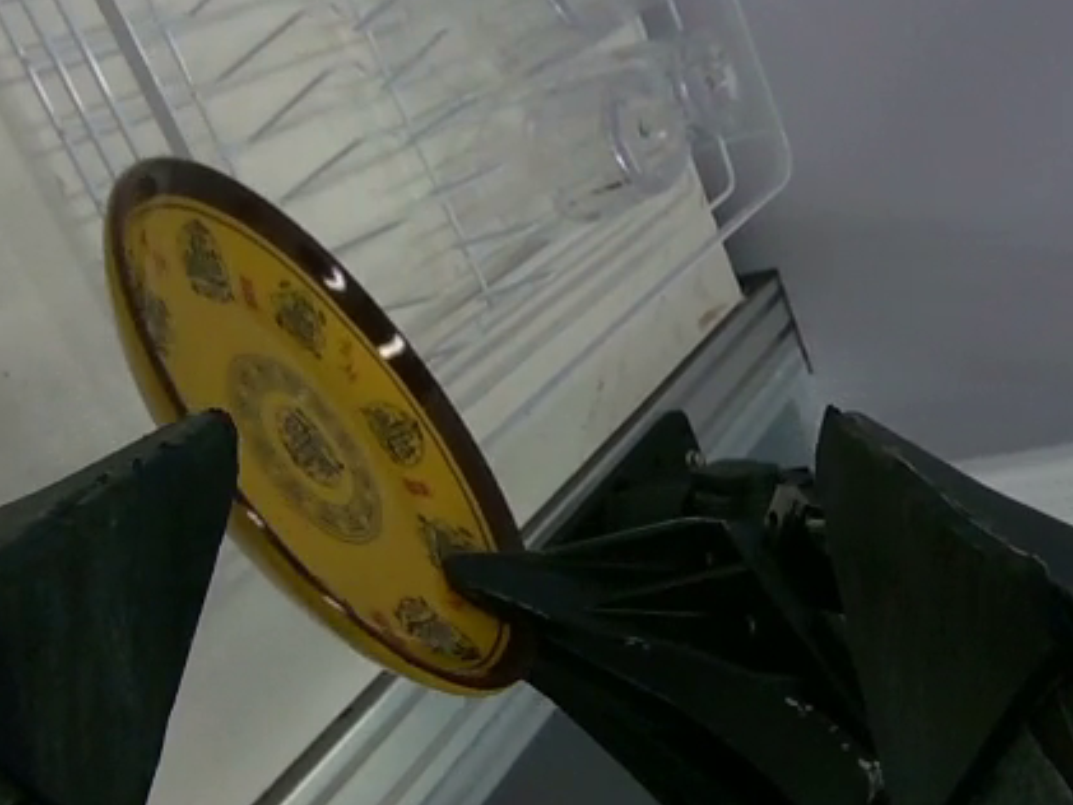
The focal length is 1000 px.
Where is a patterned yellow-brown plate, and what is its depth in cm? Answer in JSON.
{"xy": [243, 319], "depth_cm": 25.6}
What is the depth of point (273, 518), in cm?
21.5
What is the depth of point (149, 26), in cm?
43.6
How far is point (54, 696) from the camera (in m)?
0.097
